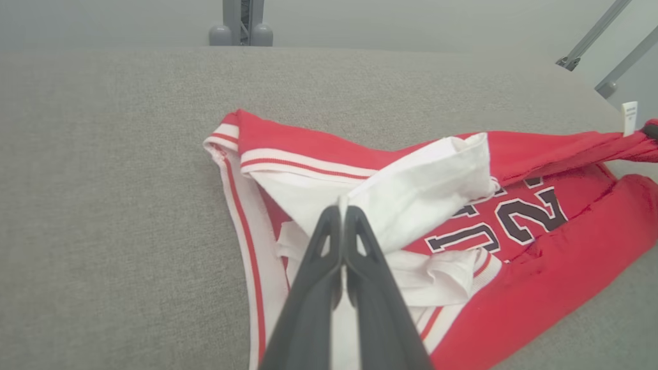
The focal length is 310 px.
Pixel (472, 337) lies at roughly 18.7cm from the camera.
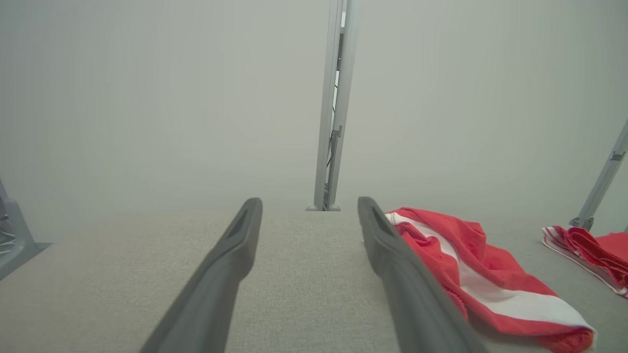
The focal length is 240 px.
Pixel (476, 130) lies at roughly 72.2cm from the camera.
